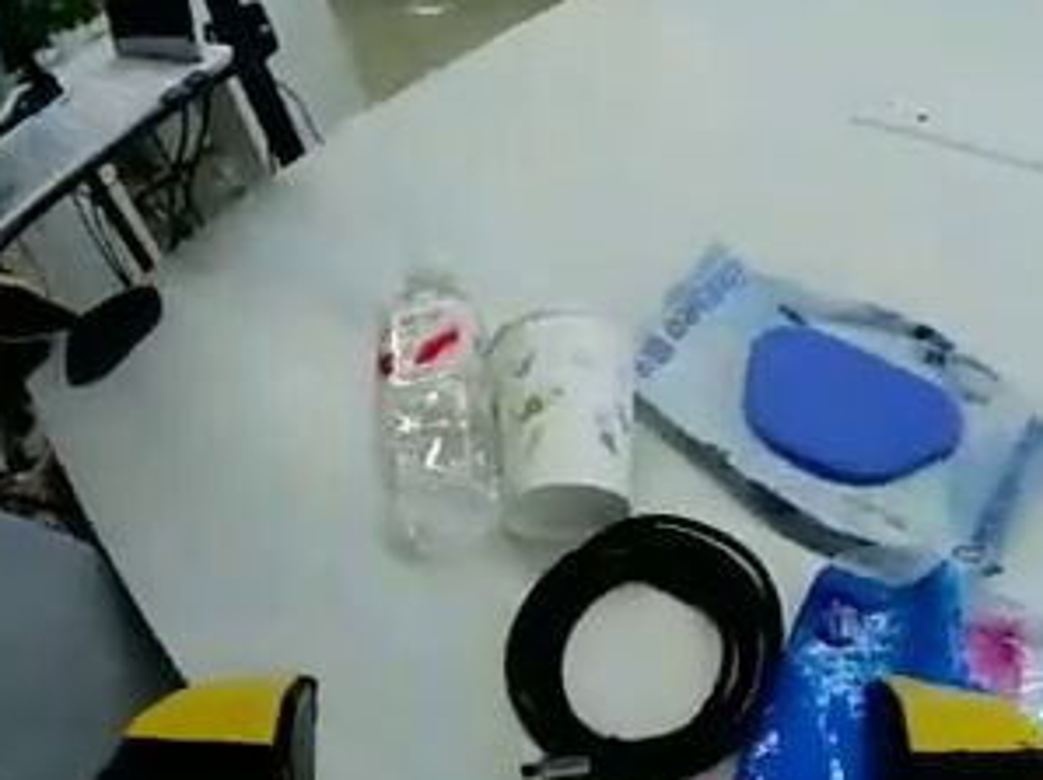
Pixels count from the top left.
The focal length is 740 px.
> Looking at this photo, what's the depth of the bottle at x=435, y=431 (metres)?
0.315 m
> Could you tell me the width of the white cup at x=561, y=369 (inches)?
2.1 in
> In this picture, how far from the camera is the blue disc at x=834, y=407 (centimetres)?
32.0 cm
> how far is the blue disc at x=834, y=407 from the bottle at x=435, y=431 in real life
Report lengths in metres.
0.178 m
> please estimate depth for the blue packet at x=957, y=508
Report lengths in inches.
10.6 in
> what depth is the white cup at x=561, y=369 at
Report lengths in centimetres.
30.1 cm
